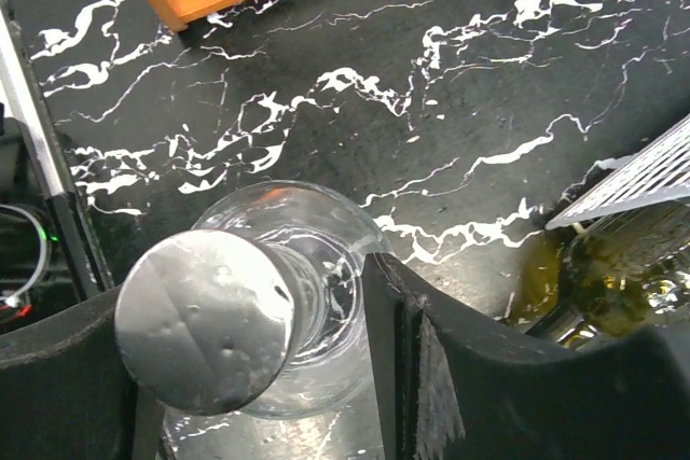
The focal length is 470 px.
The arm's lateral step to align the jaws with the wine bottle is 7 in to the right.
The z-distance from the camera to the wine bottle is 9 in.
